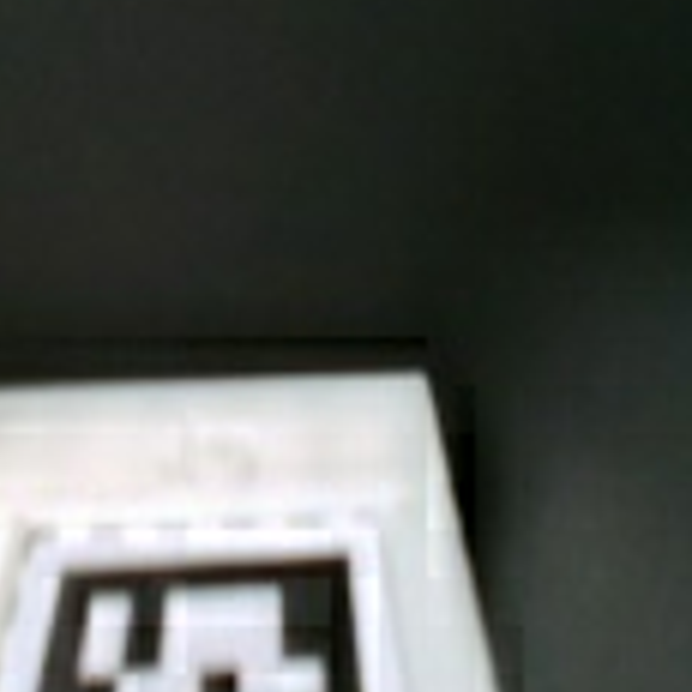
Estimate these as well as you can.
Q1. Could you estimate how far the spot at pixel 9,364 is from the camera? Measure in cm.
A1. 8.6 cm

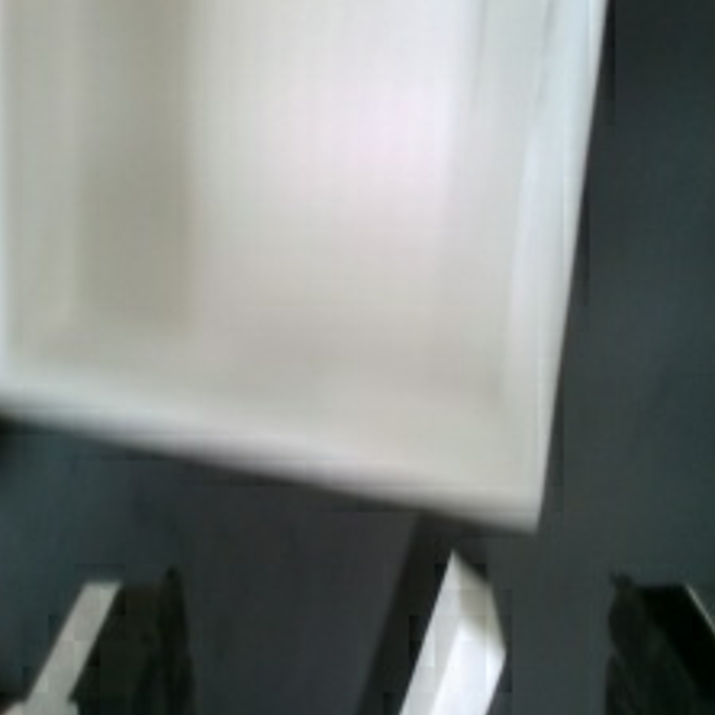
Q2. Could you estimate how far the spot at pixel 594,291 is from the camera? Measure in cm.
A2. 21.8 cm

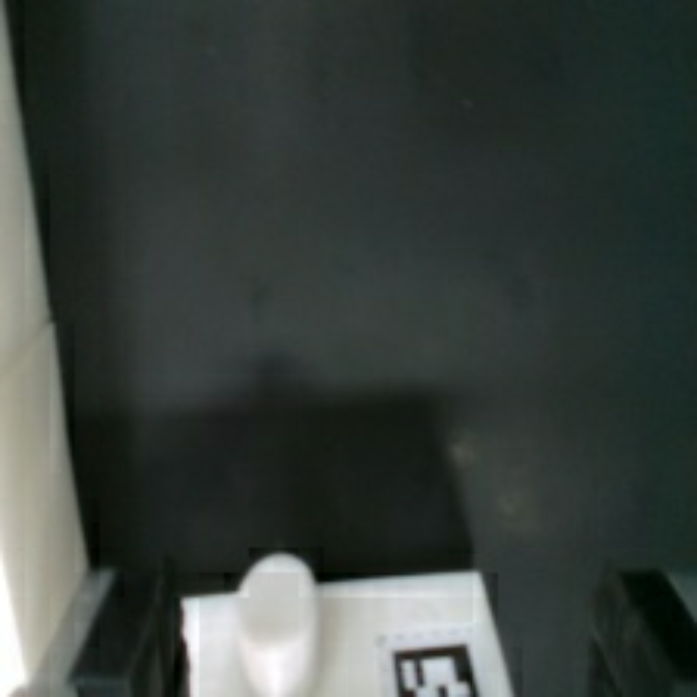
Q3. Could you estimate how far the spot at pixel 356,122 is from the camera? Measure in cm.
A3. 11.9 cm

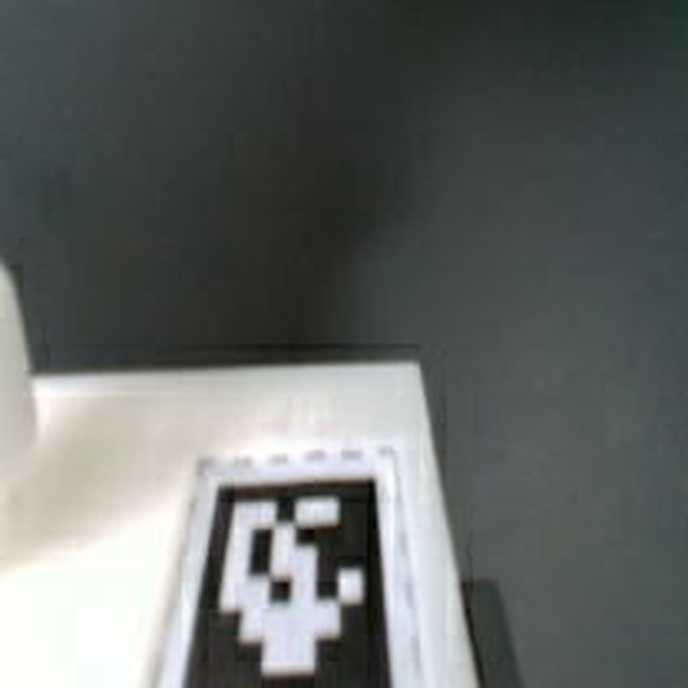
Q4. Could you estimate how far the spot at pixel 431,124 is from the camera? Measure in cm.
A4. 10.8 cm

